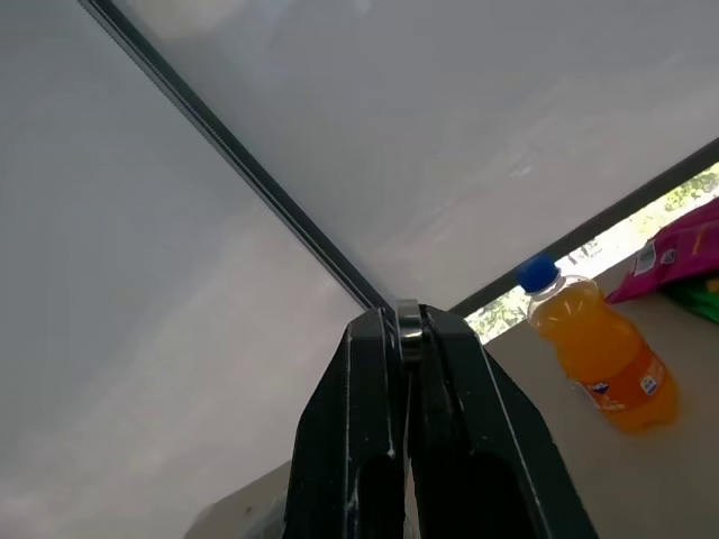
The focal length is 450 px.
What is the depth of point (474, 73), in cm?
60.9
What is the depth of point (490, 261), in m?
0.730
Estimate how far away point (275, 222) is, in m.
0.805
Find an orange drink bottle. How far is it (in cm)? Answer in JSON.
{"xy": [600, 359], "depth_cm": 31.2}
